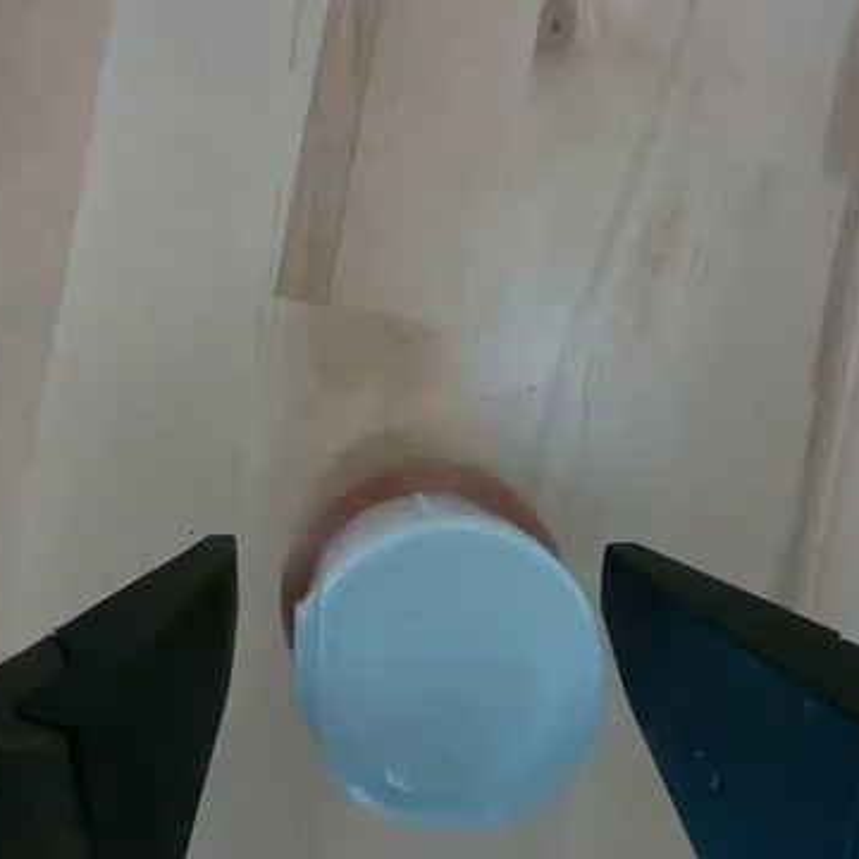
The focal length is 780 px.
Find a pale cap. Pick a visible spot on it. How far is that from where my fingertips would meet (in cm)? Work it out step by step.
Where the fingertips would meet: at (424, 572), depth ≈ 11.0 cm
Pale cap: at (447, 676), depth ≈ 6.5 cm
Ahead = object depth − fingertip depth = 6.5 − 11.0 = -4.5 cm
Right of the fingertips ≈ -0.2 cm
Down from the fingertips ≈ 0.1 cm
Distance = √(ahead² + right² + down²) = √((-4.5)² + (-0.2)² + 0.1²) = 4.5 cm
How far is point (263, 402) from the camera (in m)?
0.162
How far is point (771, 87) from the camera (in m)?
0.161
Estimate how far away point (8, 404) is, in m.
0.162
